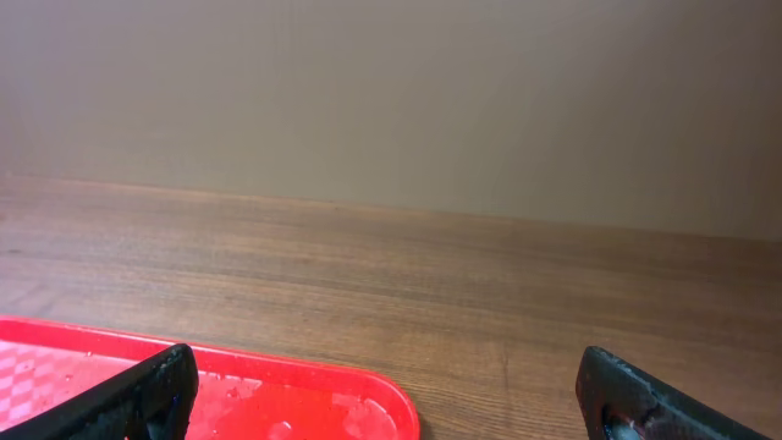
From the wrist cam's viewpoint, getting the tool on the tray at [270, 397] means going down.
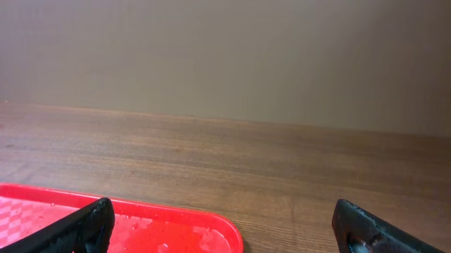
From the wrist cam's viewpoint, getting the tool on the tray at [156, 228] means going down.
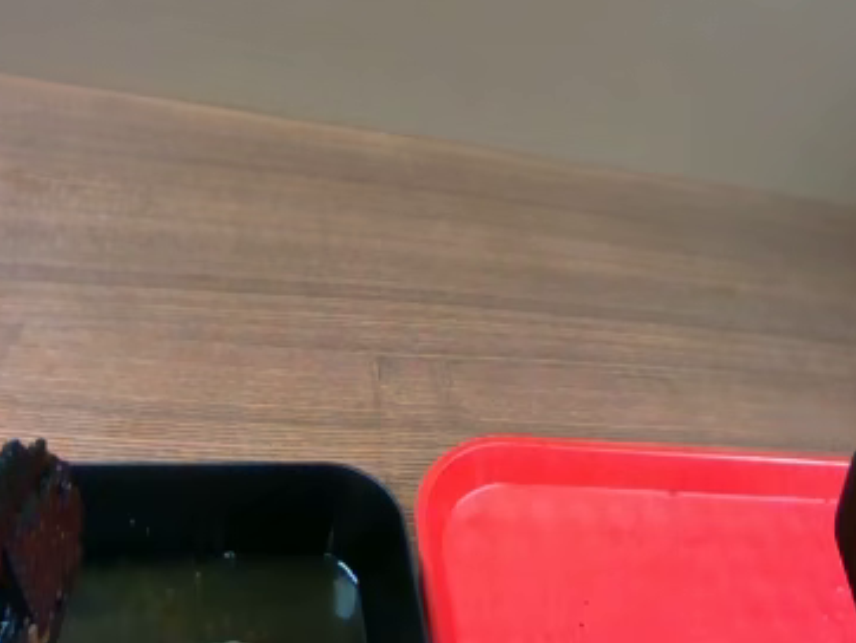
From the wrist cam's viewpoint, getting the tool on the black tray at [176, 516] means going down.
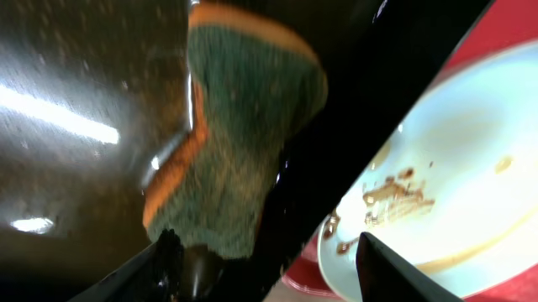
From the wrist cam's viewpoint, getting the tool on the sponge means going up.
